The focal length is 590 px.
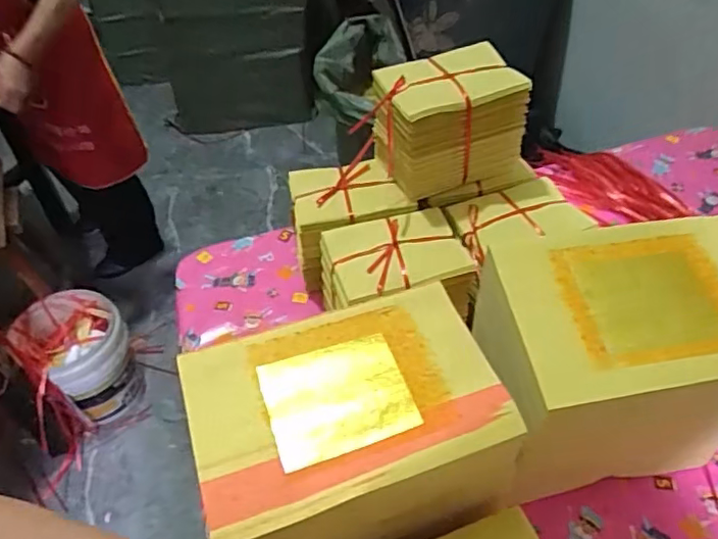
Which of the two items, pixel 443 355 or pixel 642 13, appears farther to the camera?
pixel 642 13

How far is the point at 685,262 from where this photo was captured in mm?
504

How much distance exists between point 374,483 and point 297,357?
4.75 inches

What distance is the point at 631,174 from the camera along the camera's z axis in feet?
2.936

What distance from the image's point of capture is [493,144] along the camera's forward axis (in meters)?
0.741

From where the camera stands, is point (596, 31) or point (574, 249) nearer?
point (574, 249)

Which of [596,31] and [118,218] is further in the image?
[118,218]

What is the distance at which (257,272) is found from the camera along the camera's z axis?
875mm

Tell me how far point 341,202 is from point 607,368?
416 millimetres

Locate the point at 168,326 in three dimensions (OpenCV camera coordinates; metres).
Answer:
(-0.562, 0.168, 1.779)

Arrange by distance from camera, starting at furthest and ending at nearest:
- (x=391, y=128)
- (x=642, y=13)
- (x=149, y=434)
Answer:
(x=149, y=434), (x=642, y=13), (x=391, y=128)

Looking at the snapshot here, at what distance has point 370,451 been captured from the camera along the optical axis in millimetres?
426

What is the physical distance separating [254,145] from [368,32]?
28.98 inches

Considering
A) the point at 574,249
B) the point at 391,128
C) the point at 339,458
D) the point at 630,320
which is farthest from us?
the point at 391,128

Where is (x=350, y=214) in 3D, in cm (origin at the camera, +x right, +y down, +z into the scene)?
(-1.1, -7.0, 75.5)

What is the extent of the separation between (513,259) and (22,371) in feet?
4.166

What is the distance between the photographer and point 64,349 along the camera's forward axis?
1481 millimetres

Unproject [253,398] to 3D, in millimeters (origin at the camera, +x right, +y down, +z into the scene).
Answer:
(-81, 100, 461)

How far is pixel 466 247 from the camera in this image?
0.729 meters

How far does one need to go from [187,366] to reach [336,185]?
15.05 inches

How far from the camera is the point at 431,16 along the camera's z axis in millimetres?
1269

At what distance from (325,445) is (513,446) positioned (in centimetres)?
14.5

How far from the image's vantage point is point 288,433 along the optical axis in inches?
17.21
